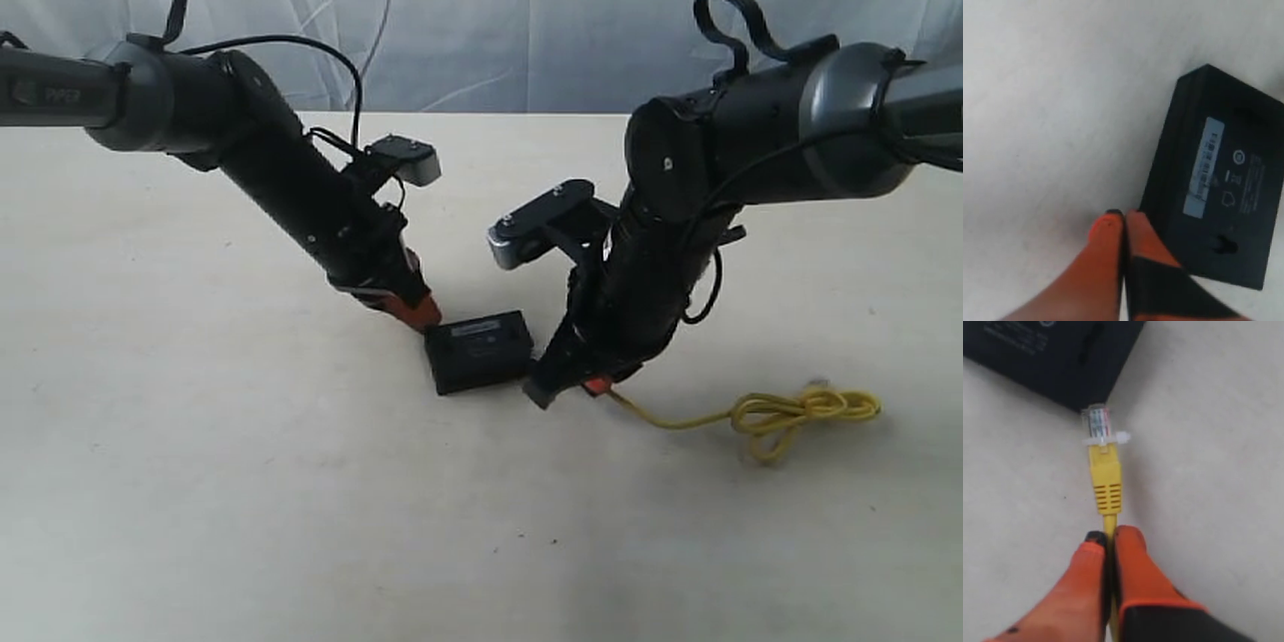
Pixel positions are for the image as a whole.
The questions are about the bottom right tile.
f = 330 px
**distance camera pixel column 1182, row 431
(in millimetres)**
Pixel column 1182, row 431 sits about 154 mm away.

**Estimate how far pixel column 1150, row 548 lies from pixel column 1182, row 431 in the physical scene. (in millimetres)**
About 59 mm, straight-line.

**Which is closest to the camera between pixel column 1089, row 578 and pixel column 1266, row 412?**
Going with pixel column 1089, row 578.

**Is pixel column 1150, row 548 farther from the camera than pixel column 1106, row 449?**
Yes.

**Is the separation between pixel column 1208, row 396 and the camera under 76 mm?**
No.

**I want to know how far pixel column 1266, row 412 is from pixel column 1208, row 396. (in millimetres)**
About 28 mm, straight-line.

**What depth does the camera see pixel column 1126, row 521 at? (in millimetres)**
I'd say 160 mm.

